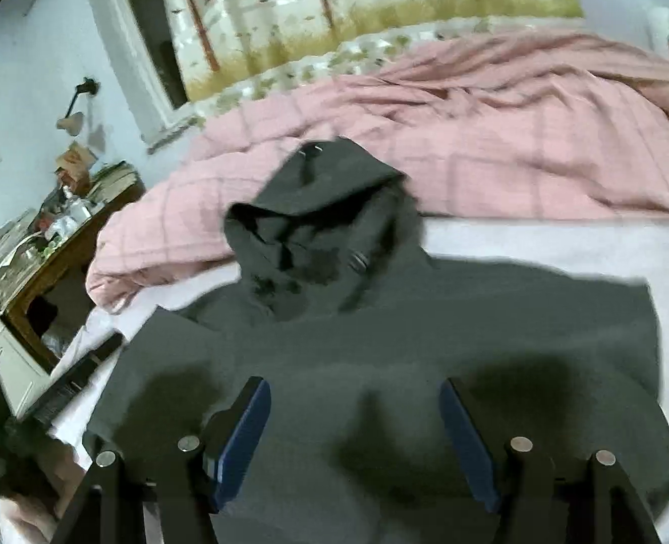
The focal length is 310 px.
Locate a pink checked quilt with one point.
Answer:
(532, 143)

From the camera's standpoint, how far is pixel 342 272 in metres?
0.35

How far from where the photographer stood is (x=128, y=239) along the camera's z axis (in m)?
0.51

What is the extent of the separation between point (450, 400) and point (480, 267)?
0.747ft

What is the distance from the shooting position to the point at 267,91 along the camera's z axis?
857 mm

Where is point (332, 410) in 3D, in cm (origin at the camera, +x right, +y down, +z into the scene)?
(-0.3, 11.4, 24.0)

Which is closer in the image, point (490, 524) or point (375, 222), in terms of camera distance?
point (490, 524)

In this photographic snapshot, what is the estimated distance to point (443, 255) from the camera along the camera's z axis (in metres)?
0.35

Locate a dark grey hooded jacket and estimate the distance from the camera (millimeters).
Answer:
[432, 333], 261 millimeters

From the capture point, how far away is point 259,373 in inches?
11.70

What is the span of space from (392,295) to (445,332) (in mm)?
71

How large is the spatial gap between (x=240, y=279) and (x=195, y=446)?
0.38 meters

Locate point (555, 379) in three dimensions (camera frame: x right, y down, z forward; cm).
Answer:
(16.1, 7.5, 17.5)

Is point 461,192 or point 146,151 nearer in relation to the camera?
point 461,192

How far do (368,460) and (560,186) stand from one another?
376mm

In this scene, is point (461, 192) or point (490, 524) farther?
point (461, 192)

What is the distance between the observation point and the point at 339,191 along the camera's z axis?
0.39 m

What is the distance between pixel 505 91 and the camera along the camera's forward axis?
0.40 m

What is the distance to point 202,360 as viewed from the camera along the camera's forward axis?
1.117 ft
